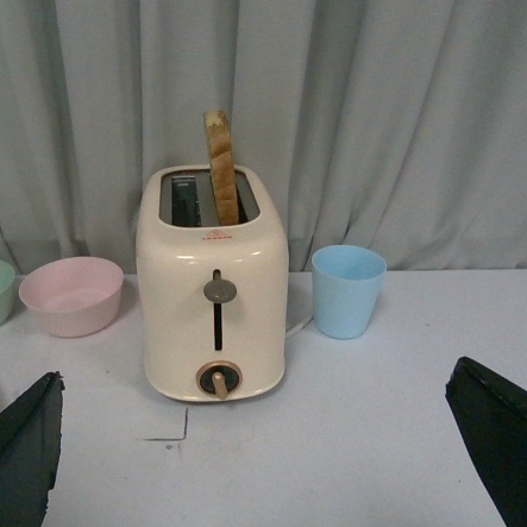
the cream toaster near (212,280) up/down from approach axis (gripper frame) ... 11 centimetres down
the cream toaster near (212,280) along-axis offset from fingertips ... 22 centimetres
